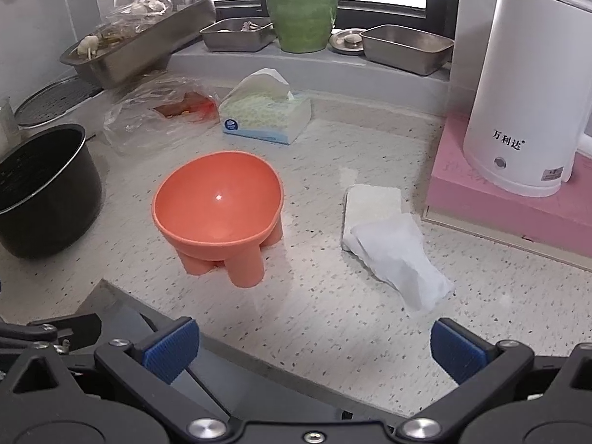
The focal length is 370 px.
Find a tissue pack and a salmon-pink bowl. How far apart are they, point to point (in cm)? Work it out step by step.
Tissue pack: at (260, 107), depth ≈ 53.6 cm
Salmon-pink bowl: at (217, 207), depth ≈ 39.8 cm
Offset across the image ≈ 16.7 cm
Depth offset = 53.6 - 39.8 = 13.8 cm
Distance = sqrt(offset across the image^2 + depth offset^2) = sqrt(16.7^2 + 13.8^2) = 21.7 cm
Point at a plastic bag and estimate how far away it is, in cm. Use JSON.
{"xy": [168, 110], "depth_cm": 61.2}
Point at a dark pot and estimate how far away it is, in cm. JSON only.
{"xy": [41, 198], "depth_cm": 34.7}
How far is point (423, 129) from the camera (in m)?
0.539
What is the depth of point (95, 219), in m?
0.464
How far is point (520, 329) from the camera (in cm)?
32.5
